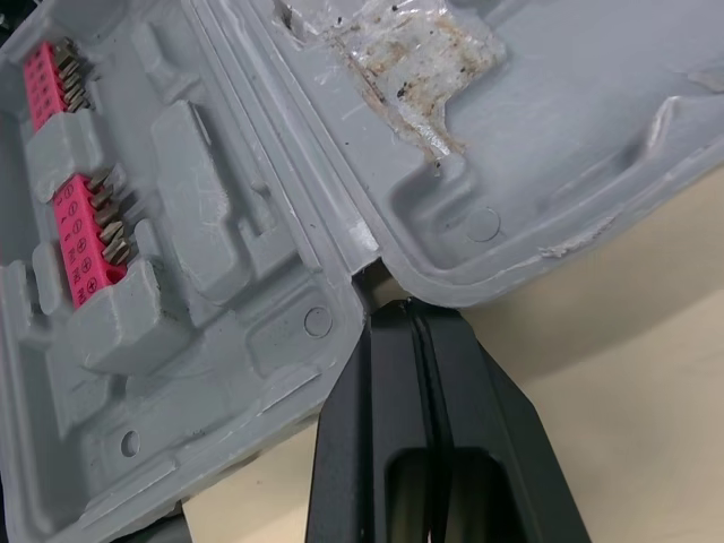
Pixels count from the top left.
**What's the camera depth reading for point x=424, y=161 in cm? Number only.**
9.5

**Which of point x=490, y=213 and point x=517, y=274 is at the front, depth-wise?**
point x=517, y=274

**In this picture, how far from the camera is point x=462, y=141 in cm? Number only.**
11.1

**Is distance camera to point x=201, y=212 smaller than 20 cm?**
yes

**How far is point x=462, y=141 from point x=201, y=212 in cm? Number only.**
7.1

